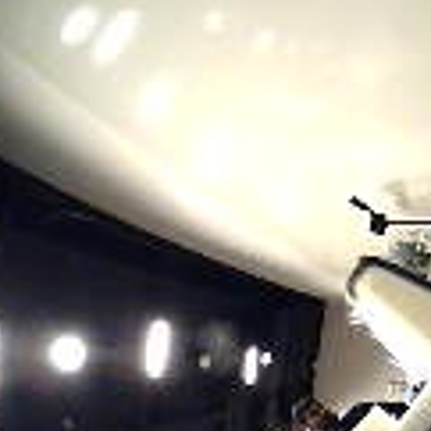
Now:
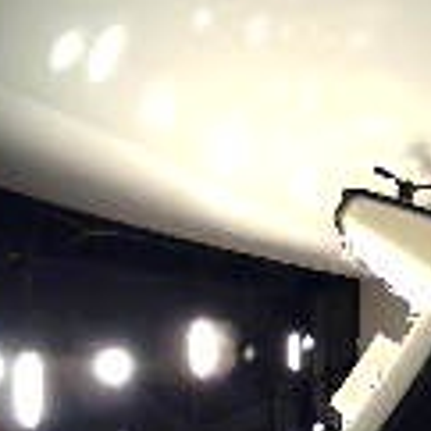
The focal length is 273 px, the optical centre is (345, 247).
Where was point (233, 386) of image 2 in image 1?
[185, 391]
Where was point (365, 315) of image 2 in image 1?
[327, 338]
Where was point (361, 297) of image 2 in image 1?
[325, 320]
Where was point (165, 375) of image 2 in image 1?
[119, 370]
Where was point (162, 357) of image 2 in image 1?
[118, 351]
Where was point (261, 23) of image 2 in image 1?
[268, 46]
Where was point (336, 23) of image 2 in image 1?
[336, 58]
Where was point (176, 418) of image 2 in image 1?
[124, 415]
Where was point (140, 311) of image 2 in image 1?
[104, 301]
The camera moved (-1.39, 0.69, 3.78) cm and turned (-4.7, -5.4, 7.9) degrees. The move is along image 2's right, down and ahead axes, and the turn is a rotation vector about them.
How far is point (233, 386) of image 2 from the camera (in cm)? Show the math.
Same point in image 1: (185, 391)
Lens distortion: too large to triangulate
Depth by eye ≈ 366.0 cm
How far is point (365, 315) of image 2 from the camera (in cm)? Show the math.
Same point in image 1: (327, 338)
Lens distortion: small
Without the rotation = (327, 338) rotated by (4.7, 5.4, -7.9) degrees = (364, 314)
Disparity in x = 364 - 365 = -1 px, too small to triangulate
Depth by eye ≈ 682.8 cm
